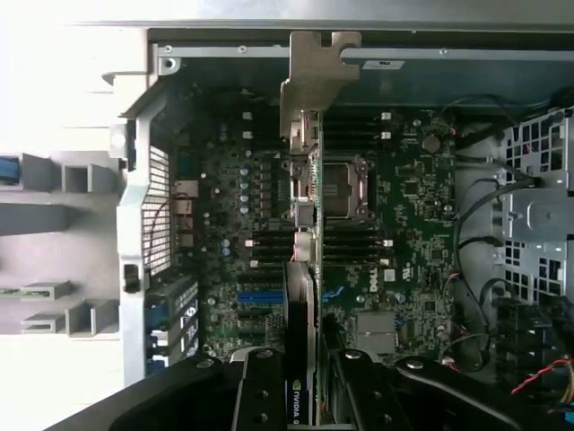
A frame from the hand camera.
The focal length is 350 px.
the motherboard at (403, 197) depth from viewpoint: 15 inches.
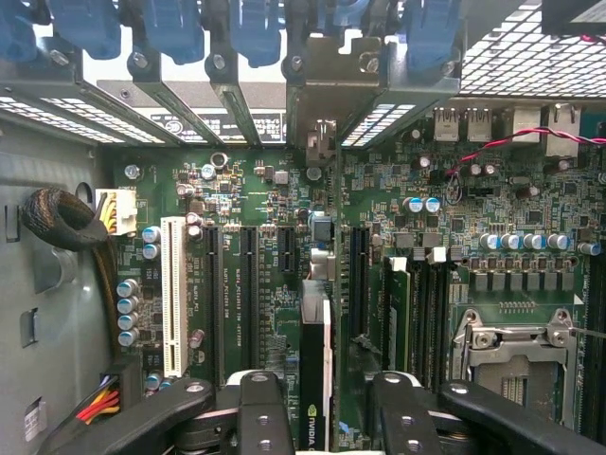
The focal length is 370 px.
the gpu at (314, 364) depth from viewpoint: 6 inches.
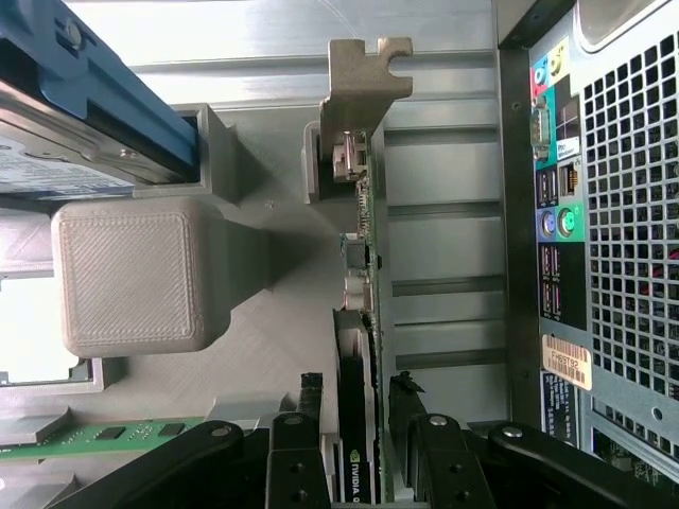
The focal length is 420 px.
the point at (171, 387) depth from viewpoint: 8 inches.
